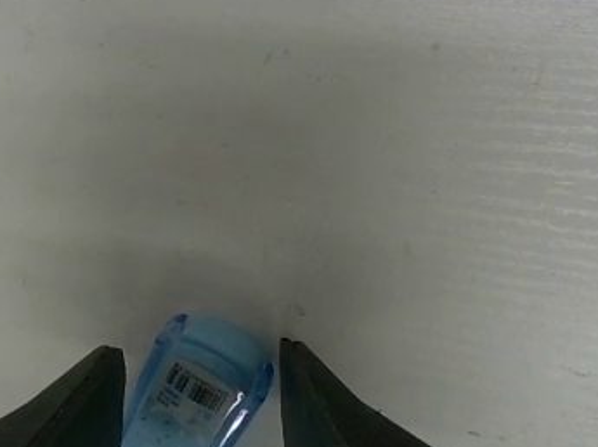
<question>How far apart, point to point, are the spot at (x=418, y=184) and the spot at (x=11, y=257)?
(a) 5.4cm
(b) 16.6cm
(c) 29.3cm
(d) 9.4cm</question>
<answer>d</answer>
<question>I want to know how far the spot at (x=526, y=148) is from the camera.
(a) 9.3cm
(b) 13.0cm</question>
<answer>b</answer>
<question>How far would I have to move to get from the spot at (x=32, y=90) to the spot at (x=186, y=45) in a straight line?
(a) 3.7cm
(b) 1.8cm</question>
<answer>a</answer>
